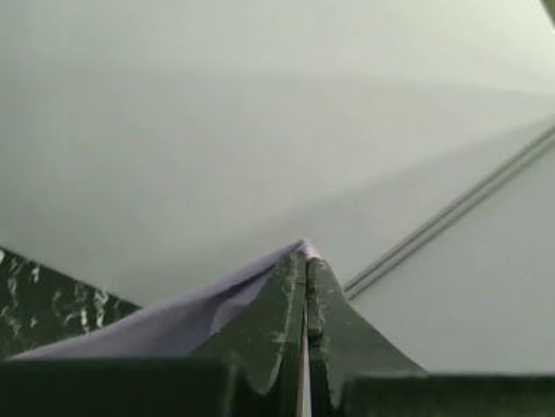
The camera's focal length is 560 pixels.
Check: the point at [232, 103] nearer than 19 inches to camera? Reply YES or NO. NO
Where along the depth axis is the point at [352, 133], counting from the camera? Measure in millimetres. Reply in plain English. Relative to the camera, the point at [352, 133] sits at a depth of 983 millimetres.
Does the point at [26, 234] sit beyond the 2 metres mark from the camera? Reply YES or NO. NO
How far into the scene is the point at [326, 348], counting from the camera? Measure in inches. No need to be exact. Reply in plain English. The depth of the point at [326, 348] is 3 inches.
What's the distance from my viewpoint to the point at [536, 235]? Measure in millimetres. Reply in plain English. The camera sees the point at [536, 235] at a depth of 1073 millimetres.
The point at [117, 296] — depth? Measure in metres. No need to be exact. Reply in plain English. The depth of the point at [117, 296] is 1.11 metres.
